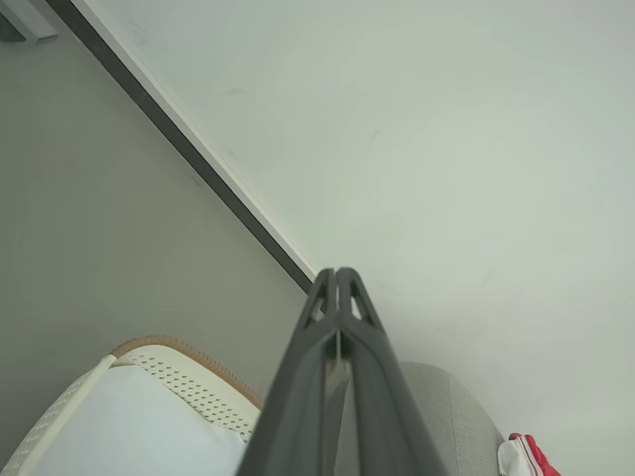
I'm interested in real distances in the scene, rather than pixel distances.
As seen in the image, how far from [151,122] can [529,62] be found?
2.336 ft

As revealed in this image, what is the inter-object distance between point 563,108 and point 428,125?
0.223m

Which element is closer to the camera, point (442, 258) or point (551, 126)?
point (551, 126)

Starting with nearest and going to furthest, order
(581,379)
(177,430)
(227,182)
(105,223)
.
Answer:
1. (177,430)
2. (105,223)
3. (227,182)
4. (581,379)

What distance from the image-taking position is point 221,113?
659 millimetres

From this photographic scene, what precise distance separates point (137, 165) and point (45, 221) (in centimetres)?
20.3

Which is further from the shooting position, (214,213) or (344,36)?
(214,213)

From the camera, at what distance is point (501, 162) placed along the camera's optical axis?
0.599 metres

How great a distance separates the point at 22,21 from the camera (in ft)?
1.515

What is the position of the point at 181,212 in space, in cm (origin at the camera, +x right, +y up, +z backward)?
(-27.5, 5.2, -66.8)

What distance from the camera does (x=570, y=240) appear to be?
2.153ft

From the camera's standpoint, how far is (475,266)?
0.741 metres

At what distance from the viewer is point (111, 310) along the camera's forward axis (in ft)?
1.587

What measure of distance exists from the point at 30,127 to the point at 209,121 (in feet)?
0.951

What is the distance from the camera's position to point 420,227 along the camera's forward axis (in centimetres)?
71.3

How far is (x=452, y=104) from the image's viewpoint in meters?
0.562

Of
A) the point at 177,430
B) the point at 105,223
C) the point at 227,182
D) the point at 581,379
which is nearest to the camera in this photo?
the point at 177,430

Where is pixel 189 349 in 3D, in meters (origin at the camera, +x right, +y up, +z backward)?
(-0.157, -0.138, -0.396)

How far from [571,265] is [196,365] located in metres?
0.782

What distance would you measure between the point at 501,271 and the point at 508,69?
1.423 ft

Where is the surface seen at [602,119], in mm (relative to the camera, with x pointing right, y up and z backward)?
(487, 203, -523)

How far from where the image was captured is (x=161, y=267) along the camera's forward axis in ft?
1.909
